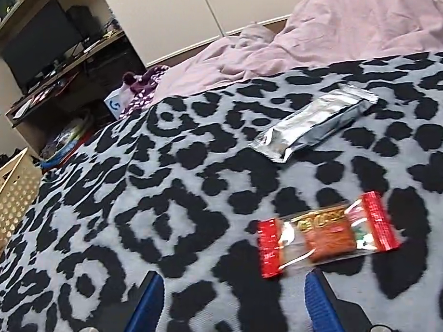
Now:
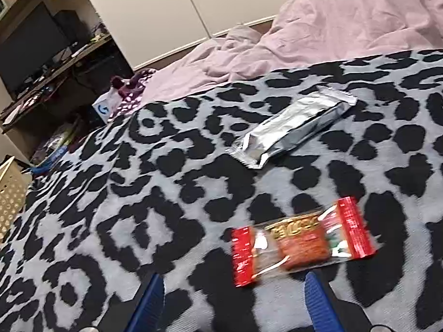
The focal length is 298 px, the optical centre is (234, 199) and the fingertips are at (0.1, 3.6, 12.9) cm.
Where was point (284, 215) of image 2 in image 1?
[309, 208]
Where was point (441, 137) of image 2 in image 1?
out of view
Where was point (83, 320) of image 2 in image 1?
[99, 312]
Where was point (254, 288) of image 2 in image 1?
[281, 280]
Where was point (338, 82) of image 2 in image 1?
[358, 81]
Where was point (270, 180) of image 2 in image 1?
[294, 175]
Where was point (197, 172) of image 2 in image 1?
[220, 165]
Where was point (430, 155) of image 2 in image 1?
out of view
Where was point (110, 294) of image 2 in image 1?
[130, 286]
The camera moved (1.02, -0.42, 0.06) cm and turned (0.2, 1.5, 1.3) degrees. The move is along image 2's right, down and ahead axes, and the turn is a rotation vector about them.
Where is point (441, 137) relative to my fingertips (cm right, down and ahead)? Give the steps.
Match in image 1: out of view, so can't triangulate
Estimated depth ≈ 15.4 cm
Right of the camera ≈ 13.3 cm
Down from the camera ≈ -4.0 cm
Offset = (right, down, depth) - fingertips = (13.3, -4.0, 15.4) - (0.1, 3.6, 12.9) = (13.2, -7.6, 2.5) cm
Is that point where the fingertips would close? no
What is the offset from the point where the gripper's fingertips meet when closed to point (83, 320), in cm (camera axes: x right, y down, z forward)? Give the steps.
Match in image 1: (99, 312)
Lens distortion: too large to triangulate
Estimated depth ≈ 16.8 cm
Right of the camera ≈ -10.1 cm
Down from the camera ≈ 8.1 cm
Offset = (right, down, depth) - fingertips = (-10.1, 8.1, 16.8) - (0.1, 3.6, 12.9) = (-10.2, 4.5, 3.9) cm
Is that point where the fingertips would close? no
